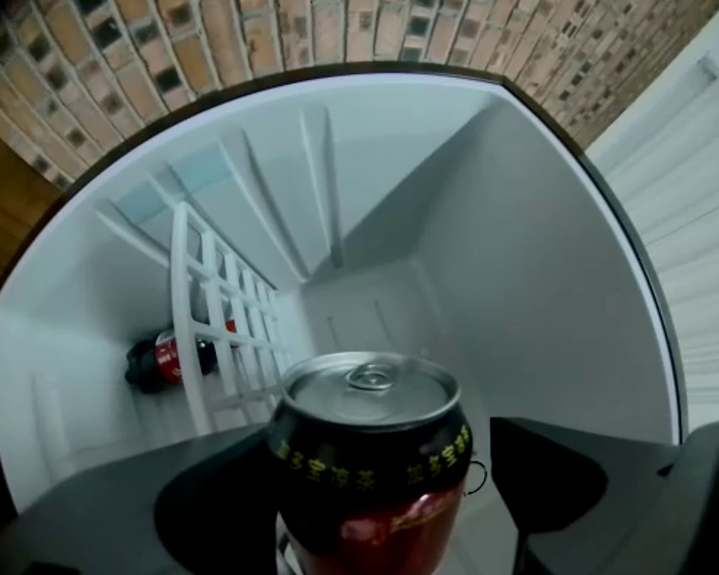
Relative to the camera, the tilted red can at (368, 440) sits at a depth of 74 millimeters.
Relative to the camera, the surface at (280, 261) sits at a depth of 204 millimeters.
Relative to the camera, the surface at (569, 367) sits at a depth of 101 millimeters.
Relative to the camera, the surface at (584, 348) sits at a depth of 90 millimeters.
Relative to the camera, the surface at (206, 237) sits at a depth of 130 millimeters.
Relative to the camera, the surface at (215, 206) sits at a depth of 121 millimeters.
